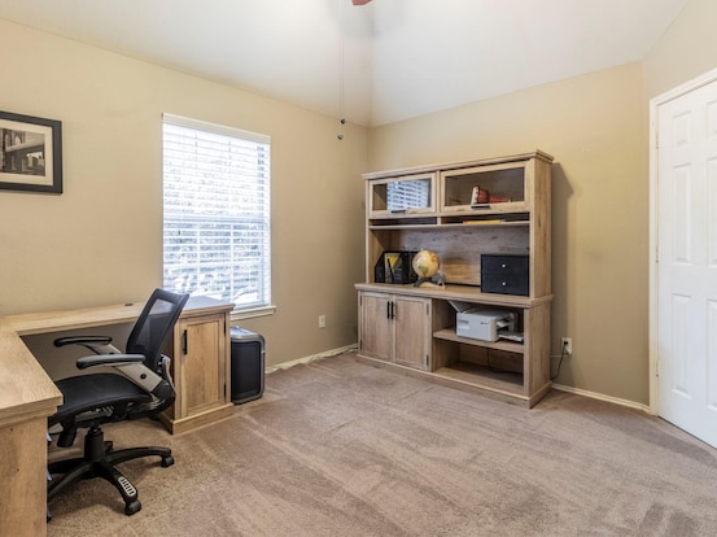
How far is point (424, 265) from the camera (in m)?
3.869
